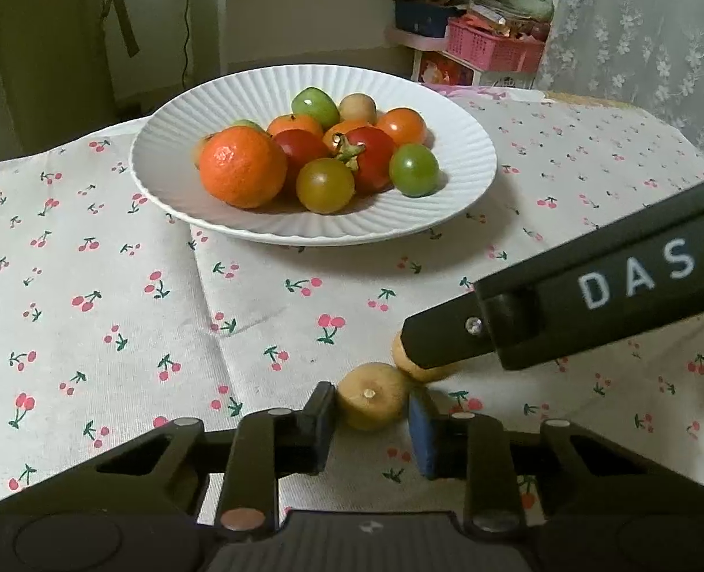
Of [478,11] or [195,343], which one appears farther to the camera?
[478,11]

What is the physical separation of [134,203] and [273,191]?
10.8 centimetres

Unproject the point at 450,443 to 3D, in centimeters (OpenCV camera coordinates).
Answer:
(2.4, 3.9, 9.9)

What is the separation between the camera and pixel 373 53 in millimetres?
1274

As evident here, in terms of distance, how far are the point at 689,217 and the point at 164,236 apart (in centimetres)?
23.2

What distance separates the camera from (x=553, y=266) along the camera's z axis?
0.075 m

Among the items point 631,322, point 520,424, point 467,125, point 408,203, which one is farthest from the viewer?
point 467,125

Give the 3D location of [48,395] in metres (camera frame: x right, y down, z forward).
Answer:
(-0.137, 0.048, 0.153)

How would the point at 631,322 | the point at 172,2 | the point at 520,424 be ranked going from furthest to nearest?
1. the point at 172,2
2. the point at 520,424
3. the point at 631,322

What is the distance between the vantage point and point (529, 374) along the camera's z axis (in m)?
0.180

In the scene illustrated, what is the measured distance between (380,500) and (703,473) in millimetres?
162

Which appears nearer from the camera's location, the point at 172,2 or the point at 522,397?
the point at 522,397

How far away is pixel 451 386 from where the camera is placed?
0.175 meters

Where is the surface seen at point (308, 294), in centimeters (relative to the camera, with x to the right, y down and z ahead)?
(-2.1, 0.4, 20.4)

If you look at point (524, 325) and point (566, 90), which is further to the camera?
point (566, 90)

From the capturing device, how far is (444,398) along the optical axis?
0.171 metres

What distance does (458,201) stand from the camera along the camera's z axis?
20.0cm

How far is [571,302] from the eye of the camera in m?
0.073

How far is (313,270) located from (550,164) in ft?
0.774

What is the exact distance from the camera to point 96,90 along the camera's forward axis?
59.4 cm

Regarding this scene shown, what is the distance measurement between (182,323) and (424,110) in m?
0.213

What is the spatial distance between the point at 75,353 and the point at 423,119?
23.6 cm

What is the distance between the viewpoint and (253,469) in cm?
7.6
